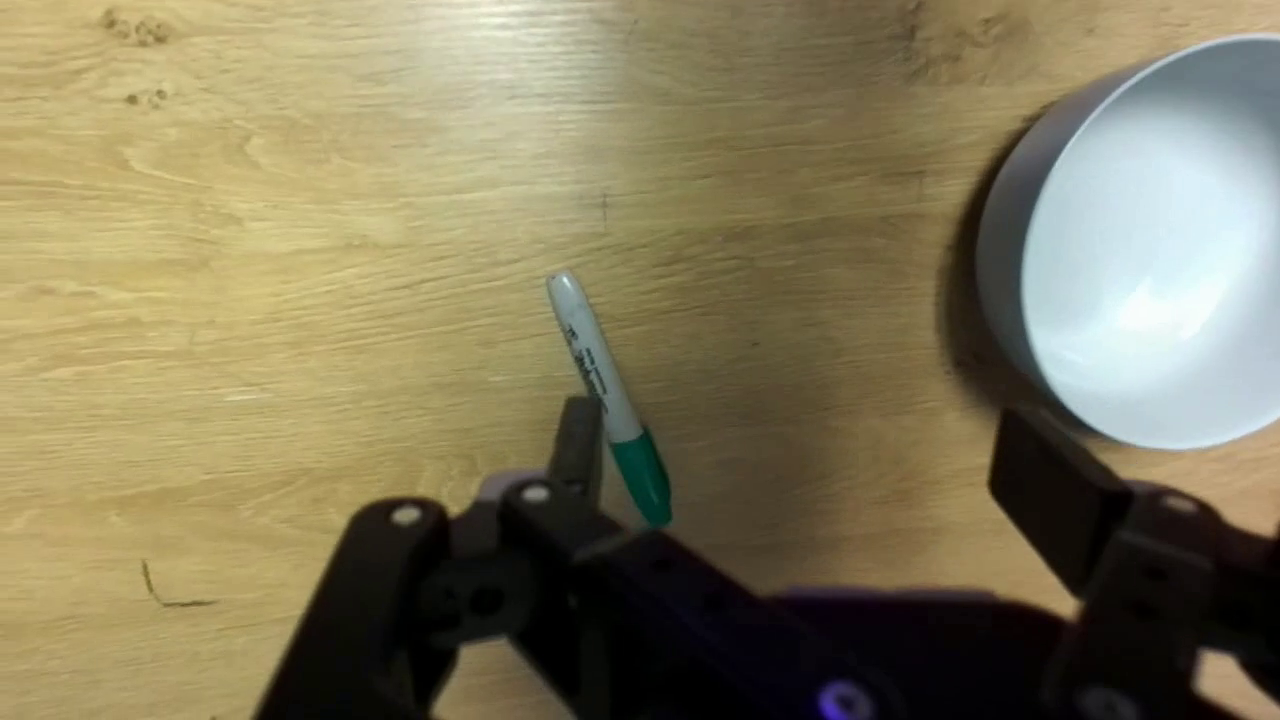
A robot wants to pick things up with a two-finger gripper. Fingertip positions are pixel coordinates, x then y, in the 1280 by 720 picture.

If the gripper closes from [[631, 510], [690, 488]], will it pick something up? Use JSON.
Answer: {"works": false, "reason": "off_balance"}

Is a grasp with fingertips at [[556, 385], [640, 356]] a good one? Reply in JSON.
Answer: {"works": true}

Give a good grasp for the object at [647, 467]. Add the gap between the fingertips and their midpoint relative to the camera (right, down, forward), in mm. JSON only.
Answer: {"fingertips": [[586, 407], [647, 383]], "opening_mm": 33, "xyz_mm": [-14, 16, 368]}

